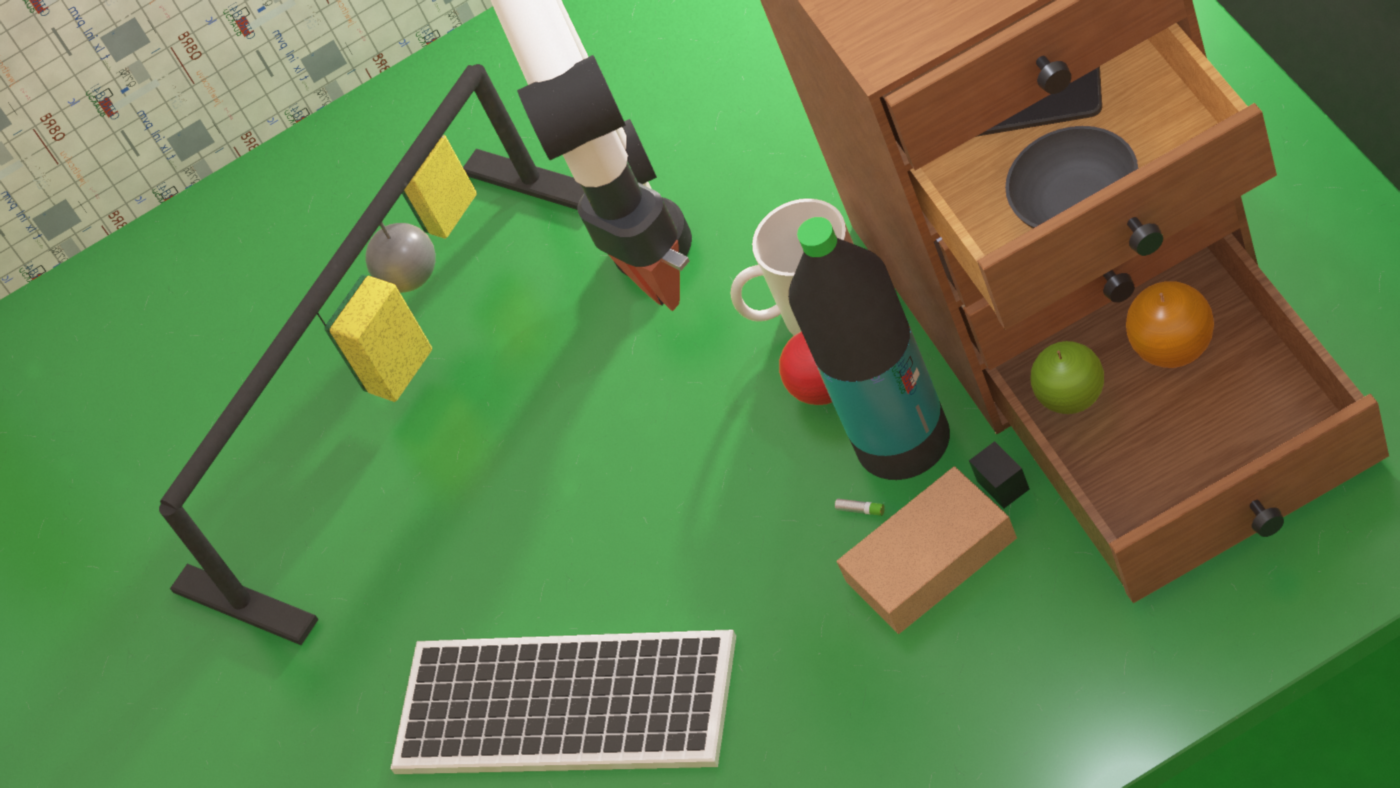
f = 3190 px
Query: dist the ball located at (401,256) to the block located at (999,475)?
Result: 0.62 m.
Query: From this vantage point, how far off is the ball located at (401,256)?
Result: 3.01 m.
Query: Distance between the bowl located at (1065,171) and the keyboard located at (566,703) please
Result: 0.64 m.
